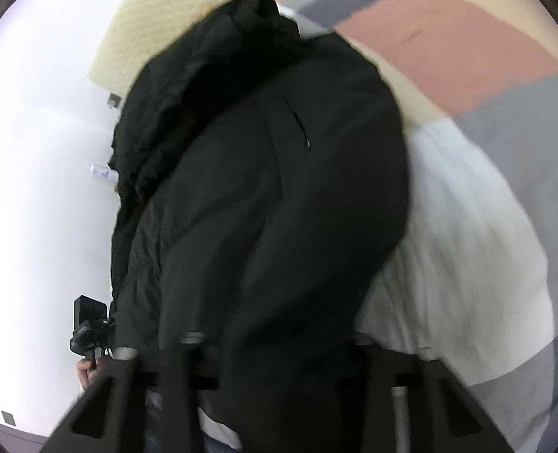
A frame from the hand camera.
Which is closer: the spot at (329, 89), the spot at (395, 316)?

The spot at (395, 316).

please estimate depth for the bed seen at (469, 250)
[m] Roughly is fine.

0.10m.

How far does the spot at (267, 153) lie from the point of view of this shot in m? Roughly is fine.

0.18m.

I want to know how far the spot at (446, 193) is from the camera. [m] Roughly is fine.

0.11m.

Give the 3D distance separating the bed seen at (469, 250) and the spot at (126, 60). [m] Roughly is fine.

1.28m.

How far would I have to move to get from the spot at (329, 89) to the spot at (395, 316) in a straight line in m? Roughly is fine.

0.16m.

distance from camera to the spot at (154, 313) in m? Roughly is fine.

0.23m.

